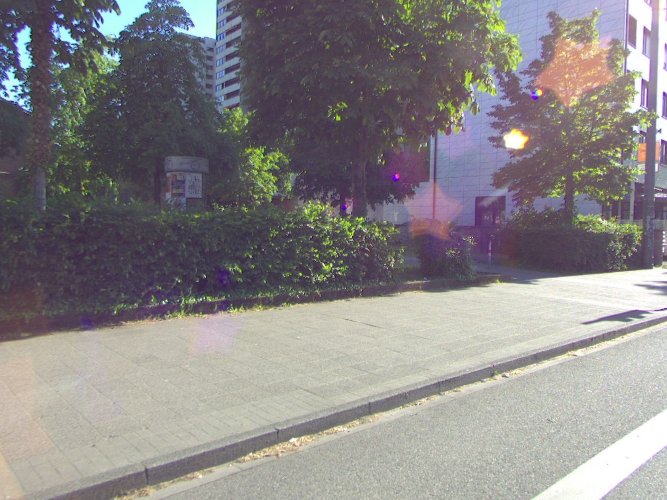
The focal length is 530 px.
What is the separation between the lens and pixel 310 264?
9.56 m

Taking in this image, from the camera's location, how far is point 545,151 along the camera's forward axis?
20124 mm

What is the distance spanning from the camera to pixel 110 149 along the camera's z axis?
720 inches

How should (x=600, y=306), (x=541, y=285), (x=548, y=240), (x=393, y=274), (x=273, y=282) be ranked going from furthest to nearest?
(x=548, y=240) > (x=541, y=285) > (x=393, y=274) > (x=600, y=306) > (x=273, y=282)

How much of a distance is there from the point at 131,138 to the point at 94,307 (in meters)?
13.4

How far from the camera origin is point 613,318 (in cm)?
889

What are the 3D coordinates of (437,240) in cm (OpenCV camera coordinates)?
(246, -22, 1288)

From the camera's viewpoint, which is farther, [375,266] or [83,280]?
[375,266]

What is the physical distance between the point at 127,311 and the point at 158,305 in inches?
18.5

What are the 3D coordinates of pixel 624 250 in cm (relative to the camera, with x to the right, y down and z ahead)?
(1137, -1, 2183)

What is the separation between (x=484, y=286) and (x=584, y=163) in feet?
42.5

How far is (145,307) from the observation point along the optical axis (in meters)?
7.16

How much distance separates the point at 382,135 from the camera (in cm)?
1230

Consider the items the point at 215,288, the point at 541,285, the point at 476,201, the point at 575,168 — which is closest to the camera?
the point at 215,288

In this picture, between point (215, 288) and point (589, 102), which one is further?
point (589, 102)

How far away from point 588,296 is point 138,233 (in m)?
9.50

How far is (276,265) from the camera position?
9.13 m

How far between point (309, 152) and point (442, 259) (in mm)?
15560

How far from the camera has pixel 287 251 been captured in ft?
30.7

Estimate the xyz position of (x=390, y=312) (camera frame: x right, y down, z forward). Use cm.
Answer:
(87, 95, 850)

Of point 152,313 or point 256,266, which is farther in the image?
point 256,266

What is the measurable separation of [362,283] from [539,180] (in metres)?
15.8

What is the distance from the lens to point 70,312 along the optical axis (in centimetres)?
641
